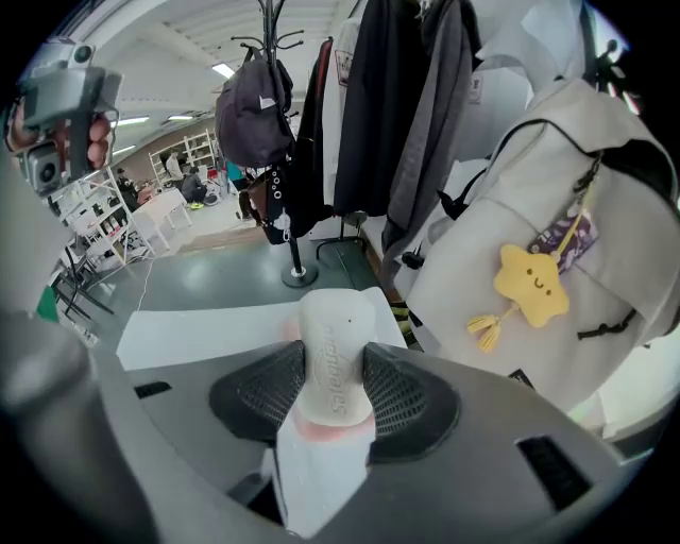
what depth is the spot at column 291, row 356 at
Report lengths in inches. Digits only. 4
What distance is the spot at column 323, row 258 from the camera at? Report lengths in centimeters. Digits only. 144
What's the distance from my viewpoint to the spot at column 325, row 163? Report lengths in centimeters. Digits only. 47
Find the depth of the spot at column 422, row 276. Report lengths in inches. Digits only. 7
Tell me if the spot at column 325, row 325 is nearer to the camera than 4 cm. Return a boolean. false
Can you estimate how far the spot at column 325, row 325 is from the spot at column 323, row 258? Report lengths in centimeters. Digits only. 134
